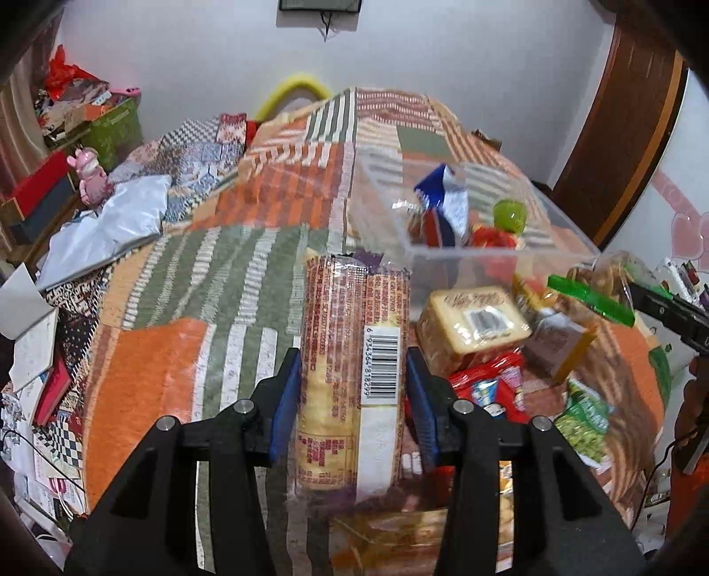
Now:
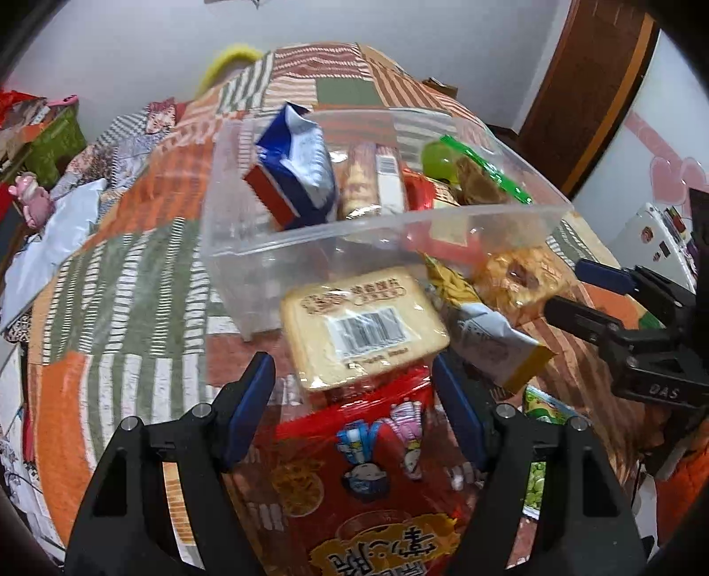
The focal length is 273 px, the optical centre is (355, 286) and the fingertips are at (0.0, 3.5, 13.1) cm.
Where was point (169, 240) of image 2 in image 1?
[298, 240]
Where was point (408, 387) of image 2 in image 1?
[512, 358]
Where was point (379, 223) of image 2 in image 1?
[490, 253]
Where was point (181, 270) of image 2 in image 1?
[308, 268]
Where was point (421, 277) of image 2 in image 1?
[509, 294]
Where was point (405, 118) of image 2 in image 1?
[474, 174]
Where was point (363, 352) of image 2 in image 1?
[487, 332]
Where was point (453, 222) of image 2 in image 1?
[531, 259]
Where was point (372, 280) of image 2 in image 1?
[483, 291]
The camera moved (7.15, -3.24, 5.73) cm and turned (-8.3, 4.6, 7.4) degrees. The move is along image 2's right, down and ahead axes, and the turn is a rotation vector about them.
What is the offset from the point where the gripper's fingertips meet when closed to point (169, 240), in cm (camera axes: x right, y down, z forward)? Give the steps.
Match in image 1: (298, 240)
Lens distortion: too large to triangulate
Estimated depth ≈ 18.9 cm
Right of the camera ≈ -15.7 cm
Down from the camera ≈ -3.9 cm
Offset = (right, down, depth) − fingertips = (-15.7, -3.9, 18.9) − (0.0, 3.5, 13.1) = (-15.7, -7.4, 5.8) cm
Between the fingers? no
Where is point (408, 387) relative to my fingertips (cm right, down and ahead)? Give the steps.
Match in image 1: (512, 358)
Lens distortion: significant, but it mostly cancels in the depth
Corrected for the turn = (512, 358) rotated by (8.3, -4.6, -7.4) degrees = (486, 297)
Shift in y = 297 − 387 = -90 px
Pixels from centre = 297 − 286 = 11 px
Depth = (focal length × move down − pixels from centre × move ahead) / shift = (273 × (-3.24) − 11 × 5.73) / (-90) = (-884.52 − 63.03) / (-90) = -947.55 / (-90) = 10.5 cm
Right of the camera ≈ 2.2 cm
Down from the camera ≈ 4.1 cm
Offset = (right, down, depth) − fingertips = (2.2, 4.1, 10.5) − (0.0, 3.5, 13.1) = (2.2, 0.6, -2.6) cm
Between the fingers? maybe
